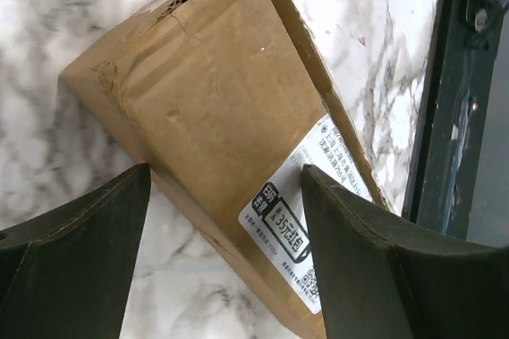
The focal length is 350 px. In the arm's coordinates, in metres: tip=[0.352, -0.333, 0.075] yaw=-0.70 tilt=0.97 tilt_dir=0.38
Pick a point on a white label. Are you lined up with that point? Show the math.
White label: pixel (273, 218)
Going straight down, the gripper lands at: (223, 172)
Offset right in the picture ≈ 0.013 m
Offset up in the picture ≈ -0.019 m
Picture right, in the arm's axes = (cos(yaw), sin(yaw)) = (cos(-0.70), sin(-0.70)) = (0.765, -0.644)
Picture up, in the arm's axes = (-sin(yaw), cos(yaw)) = (0.644, 0.765)
Move = offset right · picture right + offset up · picture up = 0.013 · (0.765, -0.644) + (-0.019) · (0.644, 0.765) = (-0.002, -0.023) m
Target = tip + move = (0.352, -0.333) + (-0.002, -0.023) = (0.350, -0.356) m
Distance to move = √((-0.002)² + (-0.023)²) = 0.023 m
Lined up (within 0.02 m)? 0.023 ≥ 0.02, so no
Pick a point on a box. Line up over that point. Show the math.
Box: pixel (209, 84)
Going straight down, the gripper lands at: (223, 172)
Offset right in the picture ≈ -0.018 m
Offset up in the picture ≈ 0.035 m
Picture right, in the arm's axes = (cos(yaw), sin(yaw)) = (cos(-0.70), sin(-0.70)) = (0.765, -0.644)
Picture up, in the arm's axes = (-sin(yaw), cos(yaw)) = (0.644, 0.765)
Move = offset right · picture right + offset up · picture up = -0.018 · (0.765, -0.644) + 0.035 · (0.644, 0.765) = (0.009, 0.038) m
Target = tip + move = (0.352, -0.333) + (0.009, 0.038) = (0.361, -0.295) m
Distance to move = √(0.009² + 0.038²) = 0.039 m
Already lined up (within 0.02 m)? 0.039 ≥ 0.02, so no
